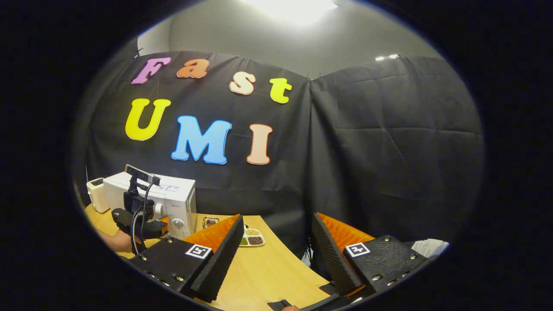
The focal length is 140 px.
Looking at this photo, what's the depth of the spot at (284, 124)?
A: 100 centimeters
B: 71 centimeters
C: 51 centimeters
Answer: A
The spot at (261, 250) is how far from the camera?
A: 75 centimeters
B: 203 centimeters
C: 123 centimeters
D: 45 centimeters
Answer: D
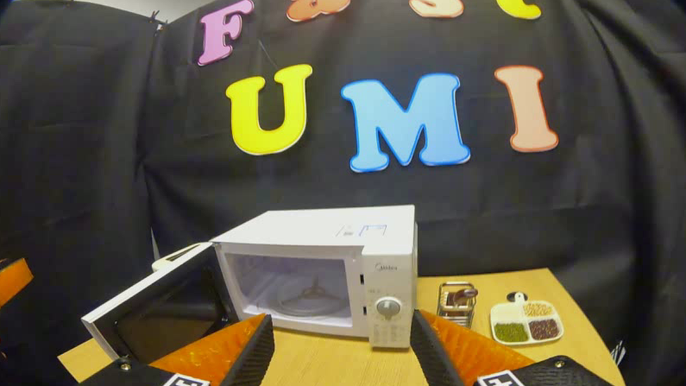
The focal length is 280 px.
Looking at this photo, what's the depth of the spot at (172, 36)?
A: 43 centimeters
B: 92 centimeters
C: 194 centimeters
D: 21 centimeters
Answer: B
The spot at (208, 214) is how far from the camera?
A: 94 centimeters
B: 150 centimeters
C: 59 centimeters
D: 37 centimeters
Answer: A
